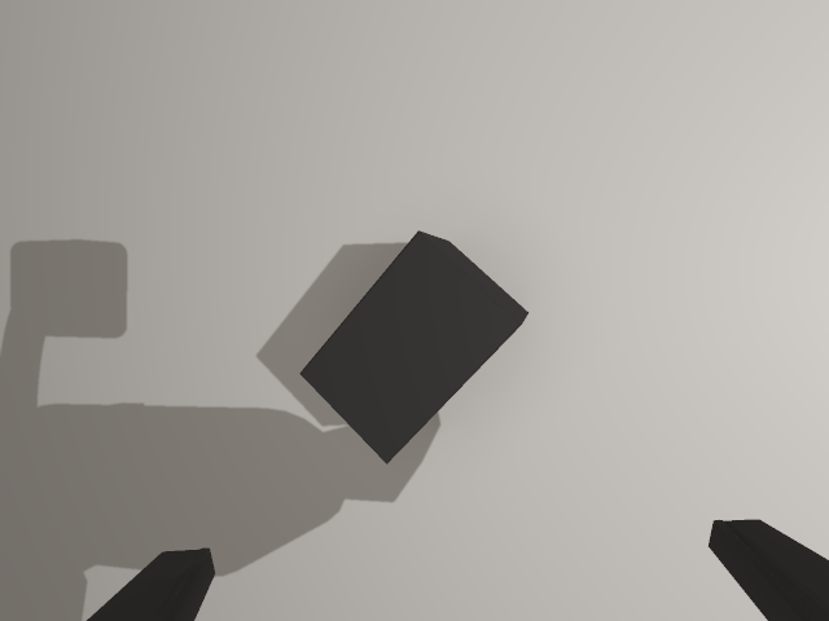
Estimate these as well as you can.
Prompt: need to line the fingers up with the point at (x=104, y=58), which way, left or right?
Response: left

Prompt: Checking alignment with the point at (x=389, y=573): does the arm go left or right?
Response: left

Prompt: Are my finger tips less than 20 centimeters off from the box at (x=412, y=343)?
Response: yes

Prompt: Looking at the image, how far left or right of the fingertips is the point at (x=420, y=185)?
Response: left: 0.3 centimeters

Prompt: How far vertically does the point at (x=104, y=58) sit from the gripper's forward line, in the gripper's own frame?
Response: up: 12.9 centimeters

